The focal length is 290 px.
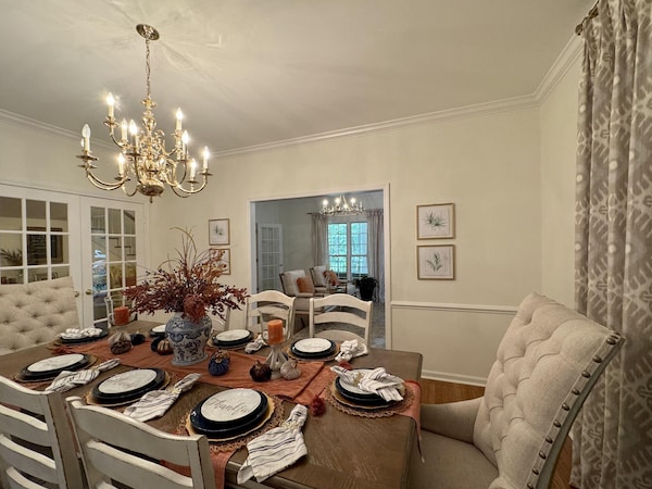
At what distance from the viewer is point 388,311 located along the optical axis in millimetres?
3024

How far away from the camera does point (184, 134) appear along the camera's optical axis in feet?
5.85

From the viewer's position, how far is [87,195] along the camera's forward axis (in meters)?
3.22

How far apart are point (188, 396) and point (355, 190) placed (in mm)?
2511

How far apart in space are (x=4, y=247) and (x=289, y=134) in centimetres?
293

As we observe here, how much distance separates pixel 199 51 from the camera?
72.8 inches

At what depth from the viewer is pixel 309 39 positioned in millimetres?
1768

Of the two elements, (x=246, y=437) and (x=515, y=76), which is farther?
(x=515, y=76)

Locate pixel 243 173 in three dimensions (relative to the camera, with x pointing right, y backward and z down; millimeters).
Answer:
(-1057, -3674, -910)

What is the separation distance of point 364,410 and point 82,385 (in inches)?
50.6

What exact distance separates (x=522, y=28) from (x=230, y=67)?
6.08ft

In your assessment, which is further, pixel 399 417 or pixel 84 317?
pixel 84 317

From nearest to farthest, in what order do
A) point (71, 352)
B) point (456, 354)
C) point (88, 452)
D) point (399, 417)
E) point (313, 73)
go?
point (88, 452) → point (399, 417) → point (71, 352) → point (313, 73) → point (456, 354)

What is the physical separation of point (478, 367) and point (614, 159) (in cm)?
209

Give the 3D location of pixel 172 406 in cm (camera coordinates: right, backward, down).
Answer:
(-61, -112, 65)

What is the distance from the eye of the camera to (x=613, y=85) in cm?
135

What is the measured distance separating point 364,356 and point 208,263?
1.01 m

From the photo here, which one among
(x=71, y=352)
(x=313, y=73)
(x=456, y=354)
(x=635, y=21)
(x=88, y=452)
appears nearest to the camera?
(x=88, y=452)

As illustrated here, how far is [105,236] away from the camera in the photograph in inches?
134

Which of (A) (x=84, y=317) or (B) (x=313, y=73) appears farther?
(A) (x=84, y=317)

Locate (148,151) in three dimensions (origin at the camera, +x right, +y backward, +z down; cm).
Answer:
(-108, -174, -56)

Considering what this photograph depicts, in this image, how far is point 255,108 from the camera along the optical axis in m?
2.62

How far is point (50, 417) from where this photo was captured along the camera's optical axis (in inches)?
32.2
